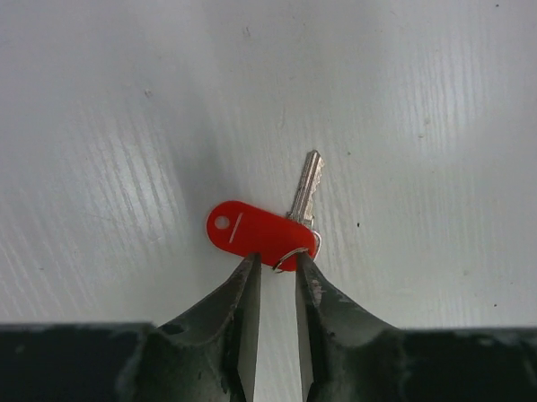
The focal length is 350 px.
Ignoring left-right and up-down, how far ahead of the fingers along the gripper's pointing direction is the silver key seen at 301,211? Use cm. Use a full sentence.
The axial distance from the jaws to the silver key seen at 301,211 is 1.8 cm.
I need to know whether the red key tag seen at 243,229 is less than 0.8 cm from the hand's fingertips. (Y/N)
N
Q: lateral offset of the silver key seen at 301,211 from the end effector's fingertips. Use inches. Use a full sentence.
To line the gripper up with the silver key seen at 301,211, it needs to move 0.4 in to the right.
